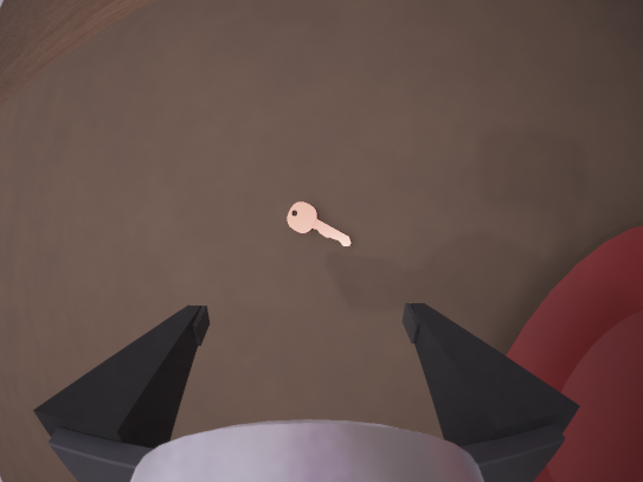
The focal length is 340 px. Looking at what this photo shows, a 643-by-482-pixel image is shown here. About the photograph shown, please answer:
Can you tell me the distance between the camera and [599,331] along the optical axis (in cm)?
15.7

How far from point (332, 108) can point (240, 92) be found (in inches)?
2.90

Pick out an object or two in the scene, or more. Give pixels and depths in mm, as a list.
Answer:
- key [312, 222]: 214 mm
- plate [616, 387]: 151 mm

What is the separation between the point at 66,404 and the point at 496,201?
0.710ft

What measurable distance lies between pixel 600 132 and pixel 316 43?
20.5 centimetres

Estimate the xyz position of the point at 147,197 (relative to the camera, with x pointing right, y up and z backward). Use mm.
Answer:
(-146, 38, -259)

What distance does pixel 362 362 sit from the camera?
20.7 cm

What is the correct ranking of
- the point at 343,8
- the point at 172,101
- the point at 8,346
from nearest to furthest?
the point at 343,8
the point at 172,101
the point at 8,346

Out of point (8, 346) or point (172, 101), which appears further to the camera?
point (8, 346)

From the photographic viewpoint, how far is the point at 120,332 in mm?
270

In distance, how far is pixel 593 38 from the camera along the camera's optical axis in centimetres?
15.8

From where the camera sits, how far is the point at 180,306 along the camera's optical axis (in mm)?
248

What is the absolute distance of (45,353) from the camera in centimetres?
32.0

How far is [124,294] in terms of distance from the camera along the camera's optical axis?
267 mm

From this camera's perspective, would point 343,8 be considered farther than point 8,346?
No

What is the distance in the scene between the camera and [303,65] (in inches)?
8.64

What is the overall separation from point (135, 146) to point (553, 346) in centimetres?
35.3

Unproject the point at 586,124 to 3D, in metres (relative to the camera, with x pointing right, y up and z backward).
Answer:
(0.173, 0.076, -0.165)
